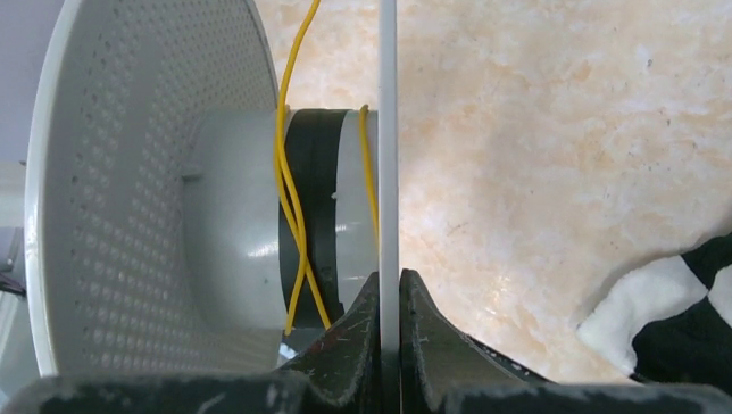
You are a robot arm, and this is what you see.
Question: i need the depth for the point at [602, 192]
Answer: 0.432 m

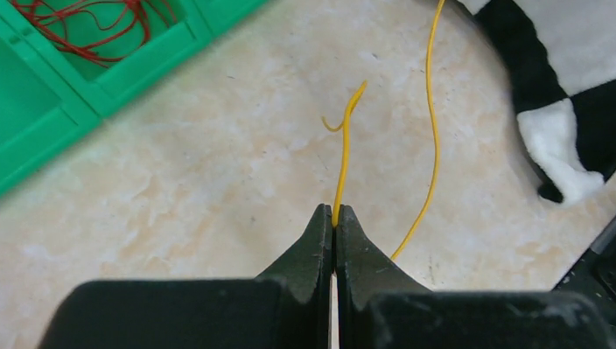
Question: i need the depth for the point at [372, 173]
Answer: 0.371 m

